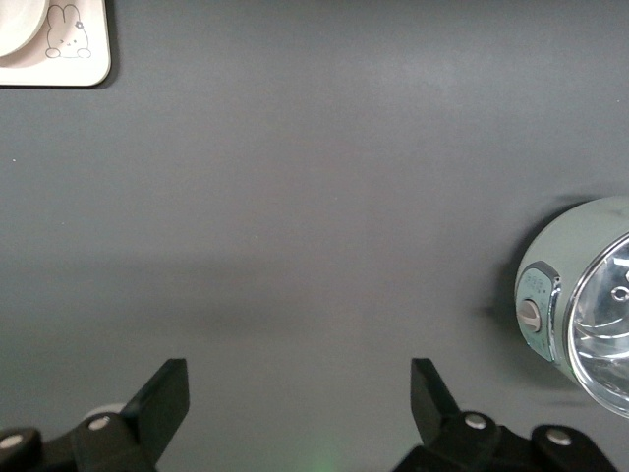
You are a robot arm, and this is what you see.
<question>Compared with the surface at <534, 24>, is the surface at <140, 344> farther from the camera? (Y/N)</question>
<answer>Y</answer>
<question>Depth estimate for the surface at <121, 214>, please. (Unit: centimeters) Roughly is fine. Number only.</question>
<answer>54</answer>
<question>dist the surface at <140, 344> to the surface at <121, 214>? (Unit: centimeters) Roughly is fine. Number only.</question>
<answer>20</answer>
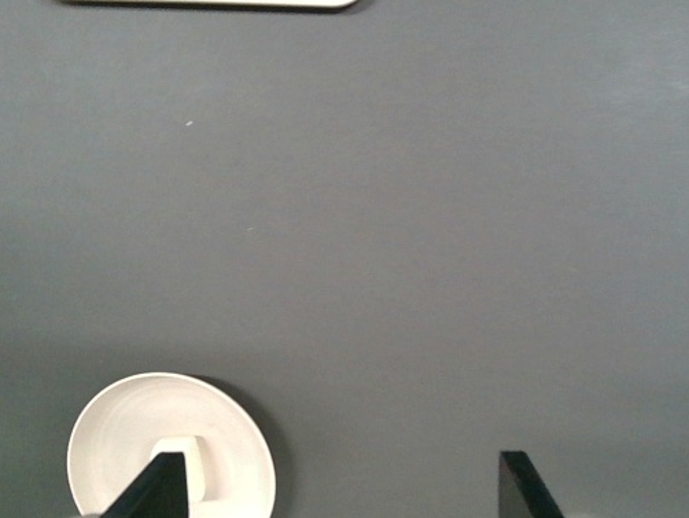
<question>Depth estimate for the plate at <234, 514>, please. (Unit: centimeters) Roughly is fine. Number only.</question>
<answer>50</answer>
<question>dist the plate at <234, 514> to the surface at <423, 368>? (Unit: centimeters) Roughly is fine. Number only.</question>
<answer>23</answer>
